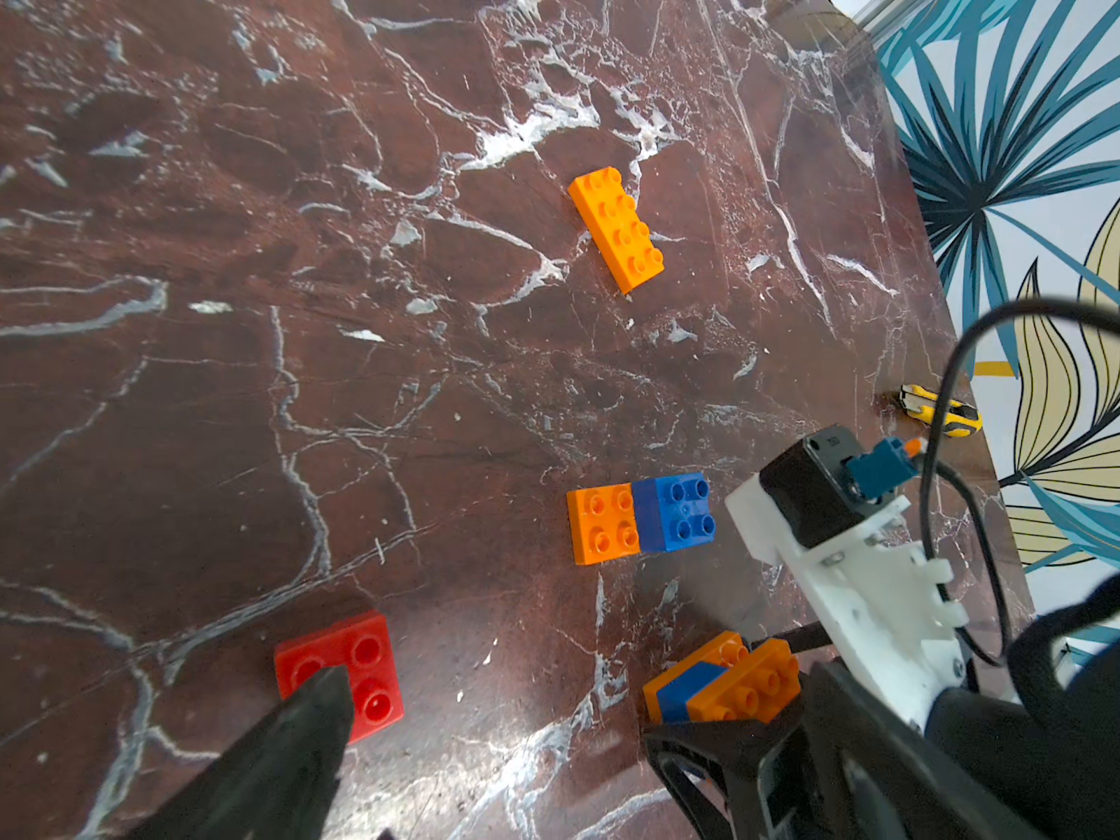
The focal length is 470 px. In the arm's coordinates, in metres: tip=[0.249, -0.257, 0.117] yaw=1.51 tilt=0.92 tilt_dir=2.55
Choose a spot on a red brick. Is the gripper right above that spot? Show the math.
Red brick: pixel (369, 675)
Spot straight below the gripper: (420, 630)
Offset right in the picture ≈ -0.021 m
Offset up in the picture ≈ -0.009 m
Picture right, in the arm's axes = (cos(yaw), sin(yaw)) = (cos(1.51), sin(1.51)) = (0.061, 0.998)
Picture up, in the arm's axes = (-sin(yaw), cos(yaw)) = (-0.998, 0.061)
Move = offset right * picture right + offset up * picture up = -0.021 * (0.061, 0.998) + (-0.009) * (-0.998, 0.061) = (0.008, -0.022) m
Target = tip + move = (0.249, -0.257) + (0.008, -0.022) = (0.257, -0.279) m
Distance to move = sqrt(0.008^2 + (-0.022)^2) = 0.023 m
Lined up (within 0.02 m)? 0.023 >= 0.02, so no
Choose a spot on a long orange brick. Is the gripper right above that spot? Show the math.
Long orange brick: pixel (617, 229)
Spot straight below the gripper: (420, 630)
Offset right in the picture ≈ 0.087 m
Offset up in the picture ≈ 0.193 m
Picture right, in the arm's axes = (cos(yaw), sin(yaw)) = (cos(1.51), sin(1.51)) = (0.061, 0.998)
Picture up, in the arm's axes = (-sin(yaw), cos(yaw)) = (-0.998, 0.061)
Move = offset right * picture right + offset up * picture up = 0.087 * (0.061, 0.998) + 0.193 * (-0.998, 0.061) = (-0.187, 0.099) m
Target = tip + move = (0.249, -0.257) + (-0.187, 0.099) = (0.062, -0.158) m
Distance to move = sqrt((-0.187)^2 + 0.099^2) = 0.212 m
Lined up (within 0.02 m)? 0.212 >= 0.02, so no
